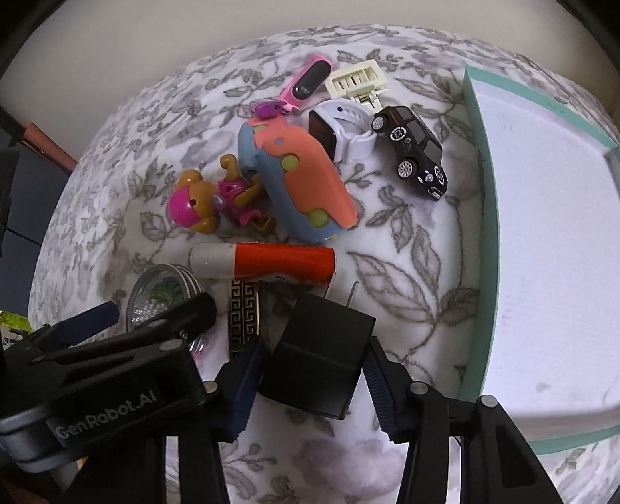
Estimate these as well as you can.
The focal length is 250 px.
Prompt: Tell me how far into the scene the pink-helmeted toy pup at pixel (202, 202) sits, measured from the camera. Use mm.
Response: 157 mm

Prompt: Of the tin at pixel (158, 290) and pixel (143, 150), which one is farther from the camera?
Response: Pixel (143, 150)

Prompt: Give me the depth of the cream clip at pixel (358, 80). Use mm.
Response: 170 mm

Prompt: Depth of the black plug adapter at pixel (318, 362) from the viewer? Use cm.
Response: 9.9 cm

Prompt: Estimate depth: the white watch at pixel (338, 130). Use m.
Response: 0.144 m

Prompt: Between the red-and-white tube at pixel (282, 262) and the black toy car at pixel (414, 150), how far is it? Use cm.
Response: 9.7 cm

